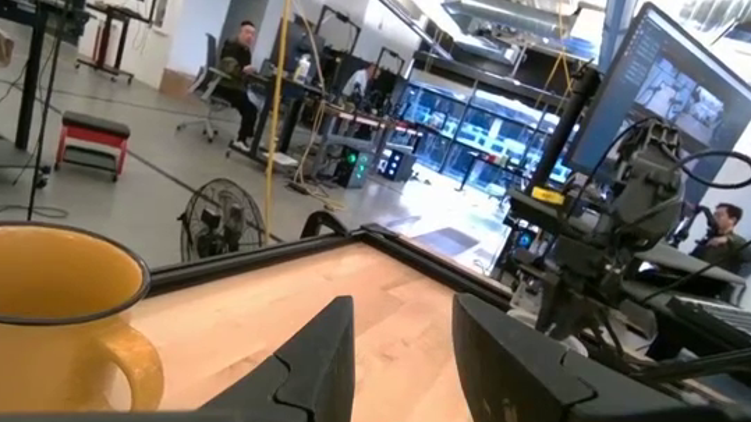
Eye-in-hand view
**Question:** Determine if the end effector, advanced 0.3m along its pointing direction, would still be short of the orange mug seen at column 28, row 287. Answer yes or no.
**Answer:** no

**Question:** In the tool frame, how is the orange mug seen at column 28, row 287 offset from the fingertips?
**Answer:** It's 211mm left, 70mm down and 146mm forward.

